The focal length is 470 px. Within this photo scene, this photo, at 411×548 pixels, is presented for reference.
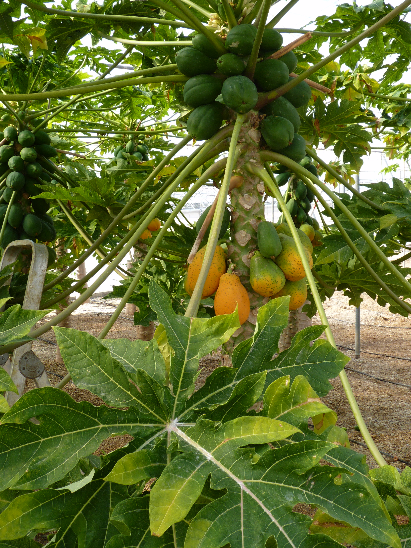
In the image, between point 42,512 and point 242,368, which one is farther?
point 242,368

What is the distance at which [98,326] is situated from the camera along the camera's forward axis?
6547 millimetres

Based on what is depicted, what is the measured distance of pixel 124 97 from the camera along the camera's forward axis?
3227 mm

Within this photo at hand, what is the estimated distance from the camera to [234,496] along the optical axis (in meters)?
0.62

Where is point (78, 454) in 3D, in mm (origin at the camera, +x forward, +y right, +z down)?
(653, -176, 252)

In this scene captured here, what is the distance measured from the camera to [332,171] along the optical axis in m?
1.68

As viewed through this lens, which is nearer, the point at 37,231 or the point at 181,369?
the point at 181,369

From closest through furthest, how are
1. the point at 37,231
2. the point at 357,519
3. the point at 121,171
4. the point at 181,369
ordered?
the point at 357,519 → the point at 181,369 → the point at 121,171 → the point at 37,231

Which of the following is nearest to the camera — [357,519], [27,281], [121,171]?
[357,519]

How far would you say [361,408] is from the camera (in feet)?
10.2

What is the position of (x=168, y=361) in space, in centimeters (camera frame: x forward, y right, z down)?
(109, -9, 20)

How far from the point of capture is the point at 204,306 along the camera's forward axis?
2020 mm

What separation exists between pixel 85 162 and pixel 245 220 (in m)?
3.15

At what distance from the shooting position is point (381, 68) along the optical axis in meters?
2.70

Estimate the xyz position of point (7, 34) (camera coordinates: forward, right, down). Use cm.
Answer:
(175, -74, -89)

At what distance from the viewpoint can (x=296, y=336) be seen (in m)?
0.78

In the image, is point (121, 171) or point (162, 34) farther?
point (162, 34)

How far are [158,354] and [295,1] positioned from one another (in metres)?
1.29

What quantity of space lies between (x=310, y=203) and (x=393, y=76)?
0.89 meters

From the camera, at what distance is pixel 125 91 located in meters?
3.29

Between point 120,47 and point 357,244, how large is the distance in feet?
8.49

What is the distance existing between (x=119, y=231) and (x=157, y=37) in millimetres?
1097

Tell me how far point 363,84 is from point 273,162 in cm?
189
